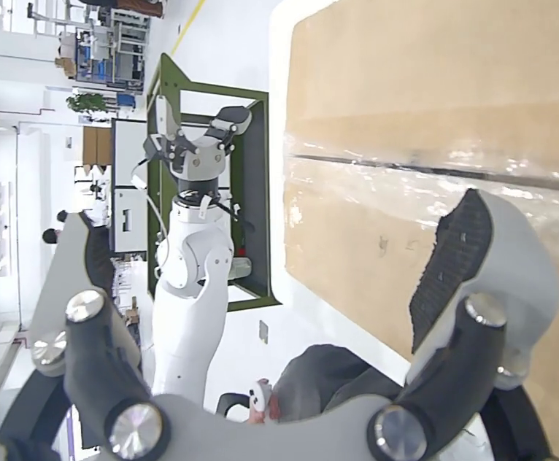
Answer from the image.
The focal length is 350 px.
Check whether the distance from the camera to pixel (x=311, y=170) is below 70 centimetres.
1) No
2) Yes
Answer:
2
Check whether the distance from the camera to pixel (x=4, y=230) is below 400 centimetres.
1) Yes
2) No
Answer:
2
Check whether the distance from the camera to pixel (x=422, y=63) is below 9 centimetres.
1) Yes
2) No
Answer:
2
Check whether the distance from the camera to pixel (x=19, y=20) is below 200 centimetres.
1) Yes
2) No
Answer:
2
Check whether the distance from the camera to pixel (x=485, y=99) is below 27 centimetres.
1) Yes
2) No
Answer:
1
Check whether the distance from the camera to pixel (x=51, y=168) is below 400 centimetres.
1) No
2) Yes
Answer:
1
